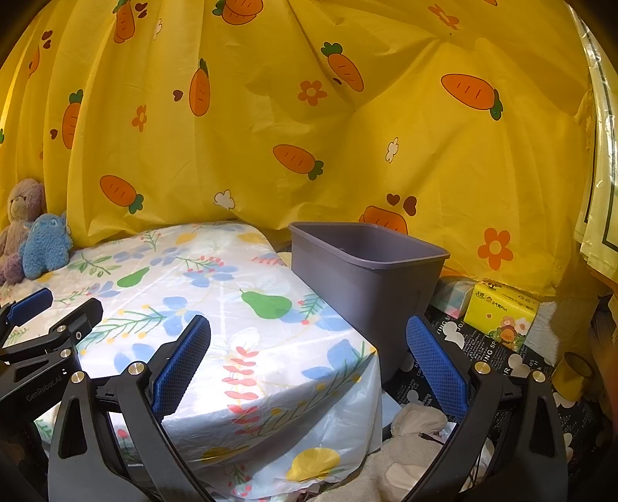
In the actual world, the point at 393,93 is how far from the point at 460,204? My estimate is 0.345 m.
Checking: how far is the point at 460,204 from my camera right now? The depth is 0.435 m.
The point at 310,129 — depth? Close to 0.661 m.
